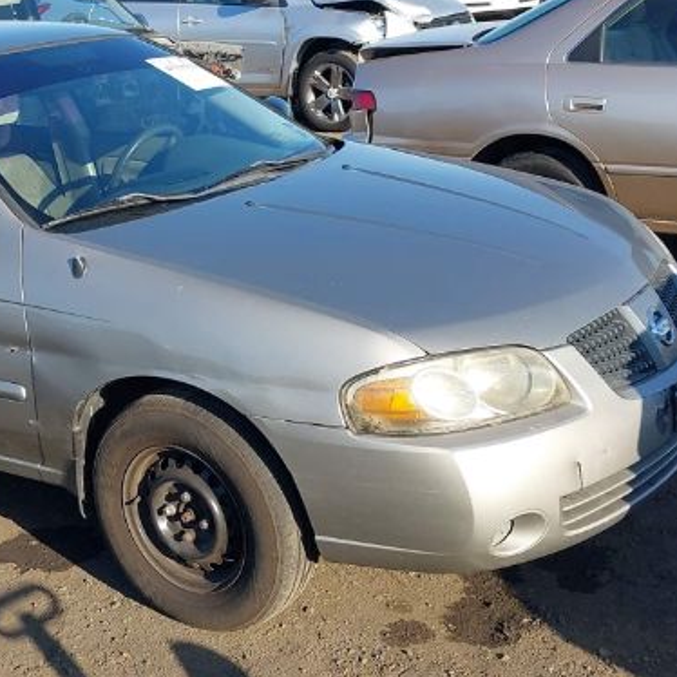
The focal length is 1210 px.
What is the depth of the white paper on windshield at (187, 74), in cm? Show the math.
Endpoints: (146, 60), (228, 83)
True span ≈ 32.5 cm
Span in pixels = √((228 − 146)² + (83 − 60)²) = 85 px
Depth = focal length × true span / span in pixels = 1210 × 32.5 / 85 = 462.6 cm
